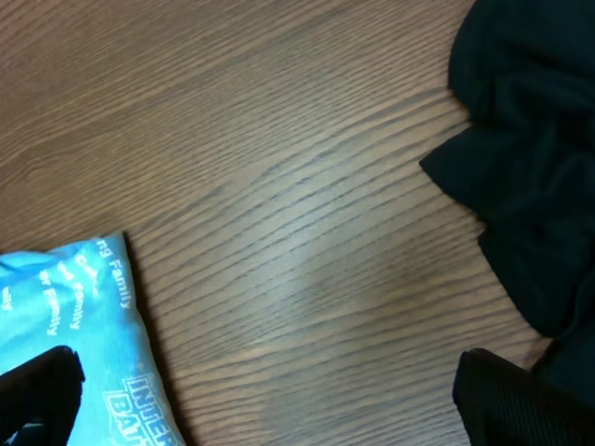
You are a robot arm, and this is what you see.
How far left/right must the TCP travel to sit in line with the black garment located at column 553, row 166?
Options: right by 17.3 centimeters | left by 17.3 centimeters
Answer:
right by 17.3 centimeters
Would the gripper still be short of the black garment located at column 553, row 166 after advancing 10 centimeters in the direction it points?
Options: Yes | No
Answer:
Yes
